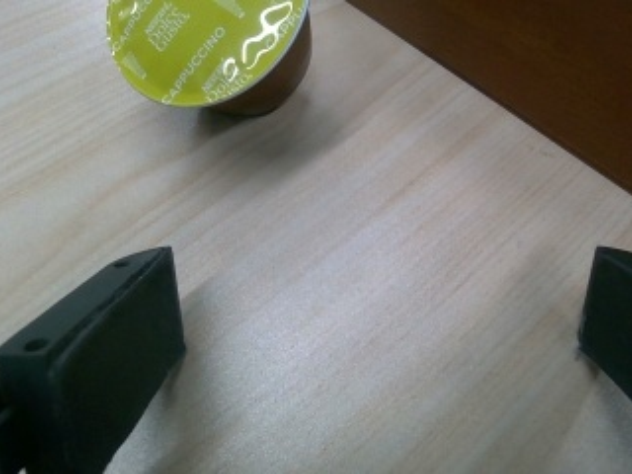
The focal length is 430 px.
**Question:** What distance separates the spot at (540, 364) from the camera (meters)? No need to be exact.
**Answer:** 0.10

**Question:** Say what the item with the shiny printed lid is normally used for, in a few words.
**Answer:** Making a coffee drink in a machine.

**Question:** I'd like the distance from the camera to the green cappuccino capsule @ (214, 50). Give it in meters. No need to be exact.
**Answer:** 0.10

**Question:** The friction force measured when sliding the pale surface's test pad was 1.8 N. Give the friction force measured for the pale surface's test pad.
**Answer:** 1.8 N

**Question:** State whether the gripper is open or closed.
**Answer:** It is open.

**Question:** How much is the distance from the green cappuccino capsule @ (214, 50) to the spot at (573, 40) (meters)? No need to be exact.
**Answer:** 0.09

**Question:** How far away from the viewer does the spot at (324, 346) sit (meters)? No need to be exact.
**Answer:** 0.10

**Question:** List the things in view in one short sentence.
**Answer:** A coffee capsule with a yellow-green lid sits on a pale wood-grain surface, with a dark brown area in the corner and two black gripper fingers at the sides.

